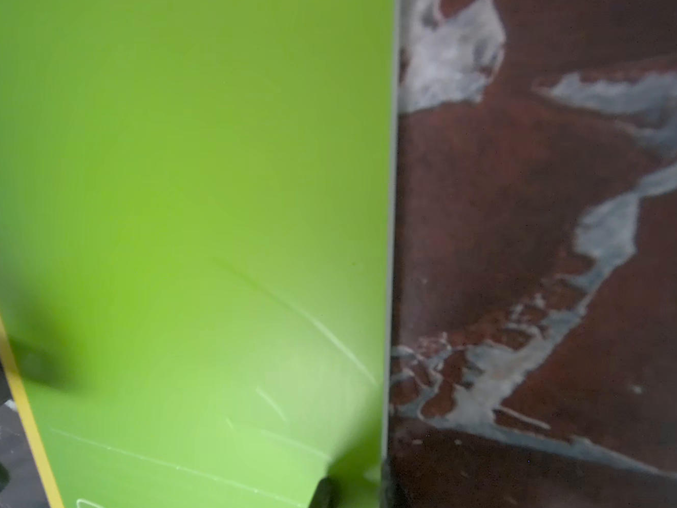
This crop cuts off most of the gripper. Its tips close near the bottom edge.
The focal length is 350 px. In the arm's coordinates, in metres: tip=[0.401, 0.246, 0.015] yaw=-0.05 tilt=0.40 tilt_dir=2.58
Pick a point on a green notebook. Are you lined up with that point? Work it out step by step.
Green notebook: at (160, 140)
Where the gripper would land: (361, 486)
Error right in the image ~ -0.050 m
Error up in the image ~ 0.086 m
Image right, in the arm's axes = (cos(yaw), sin(yaw)) = (cos(-0.05), sin(-0.05)) = (0.999, -0.050)
Image up, in the arm's axes = (-sin(yaw), cos(yaw)) = (0.050, 0.999)
Move = error right * image right + error up * image up = -0.050 * (0.999, -0.050) + 0.086 * (0.050, 0.999) = (-0.046, 0.088) m
New position = tip + move = (0.401, 0.246) + (-0.046, 0.088) = (0.355, 0.334) m
Distance to move = sqrt((-0.046)**2 + 0.088**2) = 0.099 m
Lined up (within 0.02 m)? 0.099 >= 0.02, so no
